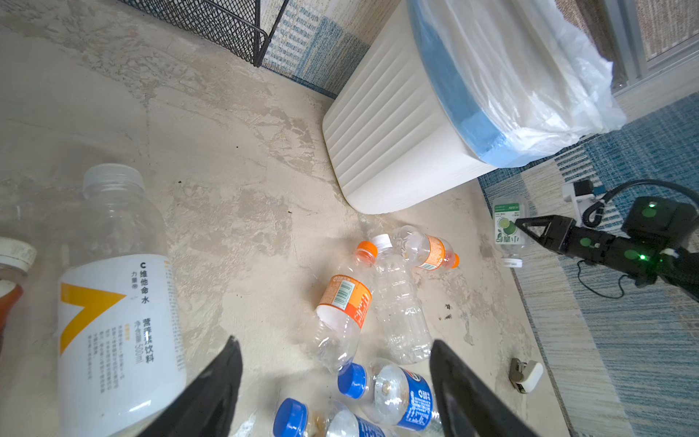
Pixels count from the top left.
**Before approaching the white-labelled bottle located at (122, 374), how far must I move horizontally and vertically to be lined up in meters? Answer in a sentence.**
To aim the arm at the white-labelled bottle located at (122, 374), jog it 0.13 m left and 0.06 m down.

**How far should the end effector advance along its axis to be level with the white-labelled bottle located at (122, 374) in meters? Answer in a sentence.**
For the fingertips to be even with the white-labelled bottle located at (122, 374), the arm must advance 0.03 m.

